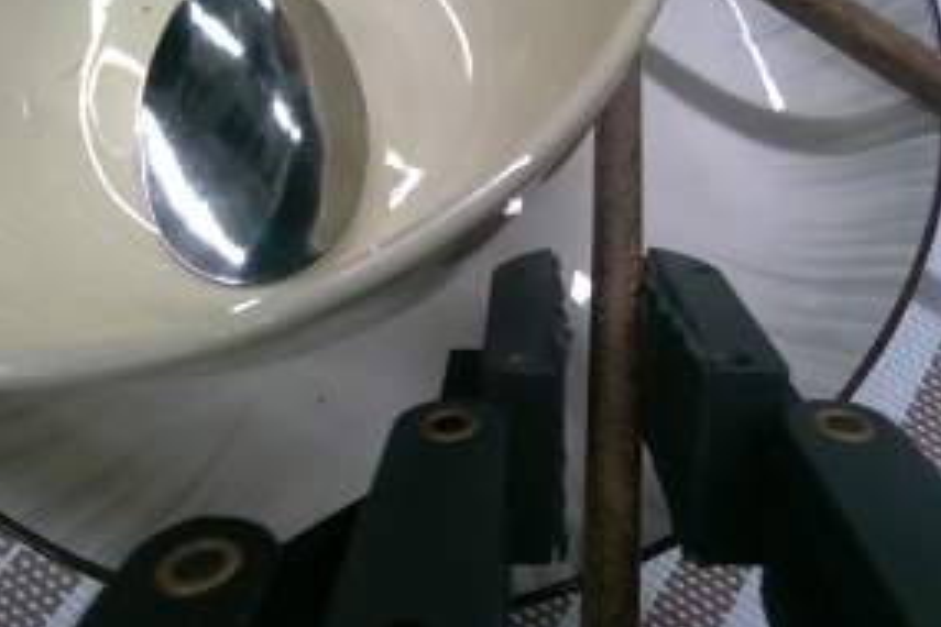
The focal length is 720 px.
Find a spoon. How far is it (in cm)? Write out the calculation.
Position in the image: (249, 123)
Opposite edges: (146, 79), (358, 79)
Apparent size = 358 - 146 = 212 px
Actual size ≈ 3.0 cm
Distance from the camera = focal length * actual size / apparent size = 720 * 3.0 / 212 = 10.2 cm
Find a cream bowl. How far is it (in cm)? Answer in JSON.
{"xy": [8, 206], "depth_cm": 10.7}
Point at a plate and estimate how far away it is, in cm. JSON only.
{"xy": [800, 153], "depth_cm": 13.1}
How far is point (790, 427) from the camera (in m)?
0.068
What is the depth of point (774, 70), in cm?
13.8
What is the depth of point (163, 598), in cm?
5.1
